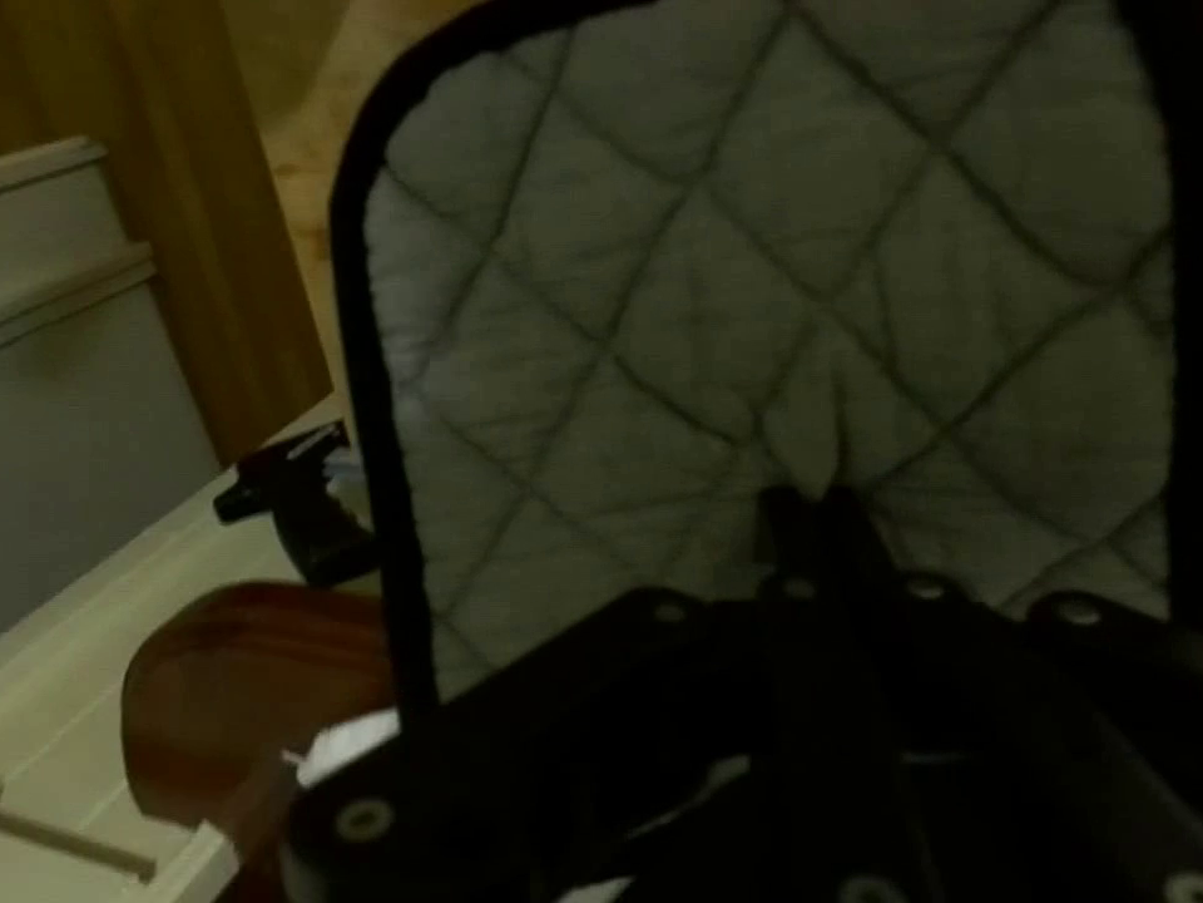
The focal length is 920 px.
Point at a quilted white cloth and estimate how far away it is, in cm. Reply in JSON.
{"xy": [766, 230], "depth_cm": 17.0}
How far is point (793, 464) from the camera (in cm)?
17.9
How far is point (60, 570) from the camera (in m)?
1.673
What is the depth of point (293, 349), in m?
1.734
